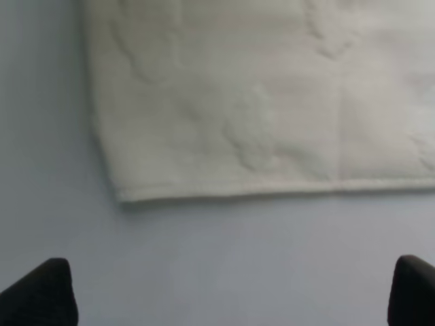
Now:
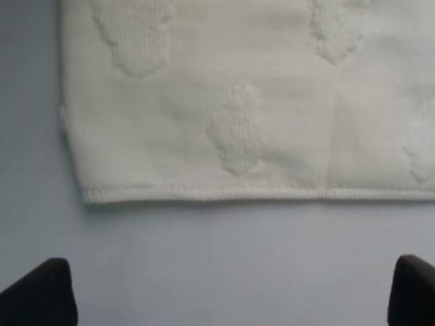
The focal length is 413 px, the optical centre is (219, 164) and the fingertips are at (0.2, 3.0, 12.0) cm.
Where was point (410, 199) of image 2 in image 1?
[423, 187]
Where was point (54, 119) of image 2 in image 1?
[86, 126]
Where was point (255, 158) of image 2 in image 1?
[270, 154]
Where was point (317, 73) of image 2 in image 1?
[317, 69]
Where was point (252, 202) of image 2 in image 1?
[270, 196]
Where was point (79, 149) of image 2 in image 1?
[110, 152]
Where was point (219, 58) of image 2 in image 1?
[226, 62]
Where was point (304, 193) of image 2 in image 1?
[319, 185]
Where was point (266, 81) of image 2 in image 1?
[271, 80]
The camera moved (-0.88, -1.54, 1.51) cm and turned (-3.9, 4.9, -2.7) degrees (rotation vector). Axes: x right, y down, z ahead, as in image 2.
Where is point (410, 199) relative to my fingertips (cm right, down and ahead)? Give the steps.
In image 1: (423, 187)
Lens distortion: small
Without the rotation = (423, 187) rotated by (3.9, -4.9, 2.7) degrees = (380, 167)
Shift in y = 167 − 199 = -32 px
Pixels from centre = 167 − 164 = 3 px
Depth = (focal length × move down − pixels from centre × move ahead) ÷ shift = (413 × (-1.54) − 3 × 1.51) ÷ (-32) = (-636.02 − 4.53) ÷ (-32) = -640.55 ÷ (-32) = 20.0 cm
Right of the camera = (x − centre x) × depth ÷ focal length = (410 − 219) × 20.0 ÷ 413 = 9.2 cm
Down from the camera = (y − centre y) × depth ÷ focal length = (199 − 164) × 20.0 ÷ 413 = 1.7 cm
From the fingertips = (right, down, depth) − fingertips = (9.2, 1.7, 20.0) − (0.2, 3.0, 12.0) = (9.0, -1.3, 8.0) cm
Between the fingers? no
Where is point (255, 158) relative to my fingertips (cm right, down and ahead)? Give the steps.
In image 1: (270, 154)
Lens distortion: small
Without the rotation = (270, 154) rotated by (3.9, -4.9, 2.7) degrees = (236, 128)
Shift in y = 128 − 158 = -30 px
Pixels from centre = 128 − 164 = -36 px
Depth = (focal length × move down − pixels from centre × move ahead) ÷ shift = (413 × (-1.54) − (-36) × 1.51) ÷ (-30) = (-636.02 − (-54.36)) ÷ (-30) = -581.66 ÷ (-30) = 19.4 cm
Right of the camera = (x − centre x) × depth ÷ focal length = (255 − 219) × 19.4 ÷ 413 = 1.7 cm
Down from the camera = (y − centre y) × depth ÷ focal length = (158 − 164) × 19.4 ÷ 413 = -0.3 cm
From the fingertips = (right, down, depth) − fingertips = (1.7, -0.3, 19.4) − (0.2, 3.0, 12.0) = (1.5, -3.3, 7.4) cm
Between the fingers? no
